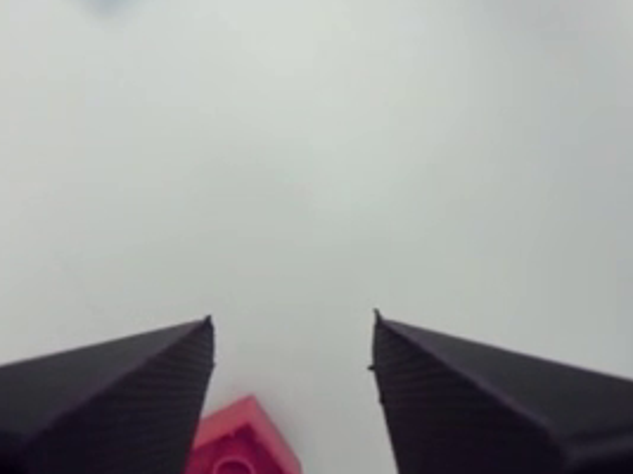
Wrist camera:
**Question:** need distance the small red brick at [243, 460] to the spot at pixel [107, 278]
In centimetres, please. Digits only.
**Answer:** 7.2

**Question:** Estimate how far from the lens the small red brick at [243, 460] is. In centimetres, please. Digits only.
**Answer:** 15.4

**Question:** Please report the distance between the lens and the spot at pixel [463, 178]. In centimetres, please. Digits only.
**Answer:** 17.0

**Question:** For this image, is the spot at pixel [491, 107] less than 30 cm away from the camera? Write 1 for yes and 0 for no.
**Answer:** 1

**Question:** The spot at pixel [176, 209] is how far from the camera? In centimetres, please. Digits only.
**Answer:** 16.4

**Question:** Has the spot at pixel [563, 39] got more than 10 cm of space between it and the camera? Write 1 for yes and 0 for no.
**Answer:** 1

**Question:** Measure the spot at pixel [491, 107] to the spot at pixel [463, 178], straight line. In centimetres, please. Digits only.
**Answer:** 2.6

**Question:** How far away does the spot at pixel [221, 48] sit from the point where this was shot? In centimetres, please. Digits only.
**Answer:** 16.0

